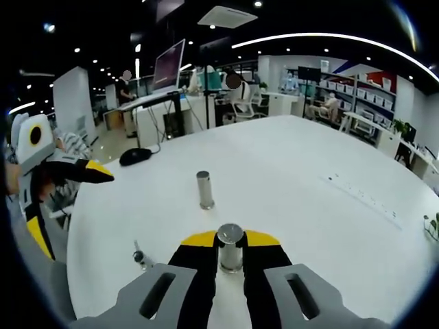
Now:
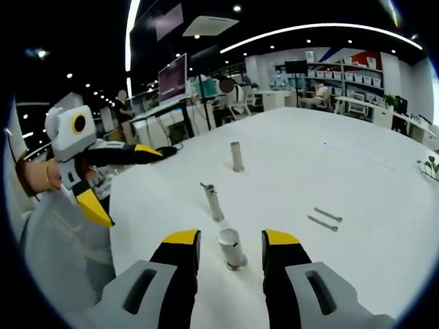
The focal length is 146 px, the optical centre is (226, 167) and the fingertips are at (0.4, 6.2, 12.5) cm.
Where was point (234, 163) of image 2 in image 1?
[202, 198]
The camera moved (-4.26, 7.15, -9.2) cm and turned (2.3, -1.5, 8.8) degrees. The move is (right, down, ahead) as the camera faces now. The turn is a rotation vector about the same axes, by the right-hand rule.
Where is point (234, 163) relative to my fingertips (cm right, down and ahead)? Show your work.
Same point in image 1: (202, 198)
Lens distortion: small
Corrected for the turn = (202, 198) rotated by (-2.3, 1.5, -8.8) degrees = (211, 207)
Disparity in y = 207 - 163 = 44 px
Pixels from centre = 207 - 167 = 40 px
Depth = (focal length · move down - pixels from centre · move ahead) / disparity = (146 · 7.15 - 40 · (-9.2)) / 44 = (1043.9 - (-368)) / 44 = 1411.9 / 44 = 32.1 cm
Right of the camera = (x - centre x) · depth / focal length = (234 - 226) · 32.1 / 146 = 1.8 cm
Down from the camera = (y - centre y) · depth / focal length = (163 - 167) · 32.1 / 146 = -0.9 cm
Offset = (right, down, depth) - fingertips = (1.8, -0.9, 32.1) - (0.4, 6.2, 12.5) = (1.4, -7.1, 19.6) cm
Between the fingers? no
